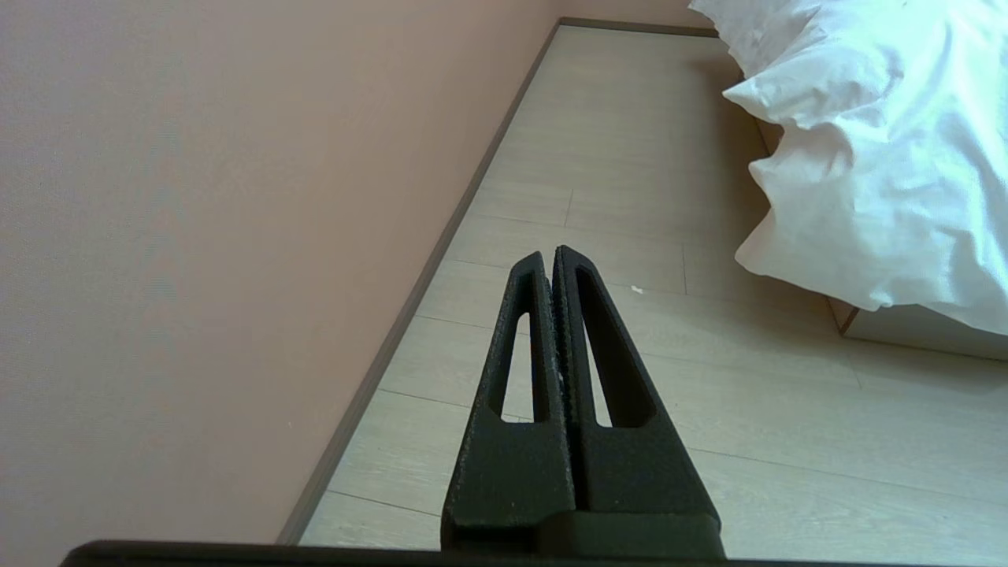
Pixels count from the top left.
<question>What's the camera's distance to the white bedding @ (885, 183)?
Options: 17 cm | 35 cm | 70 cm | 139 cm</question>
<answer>70 cm</answer>
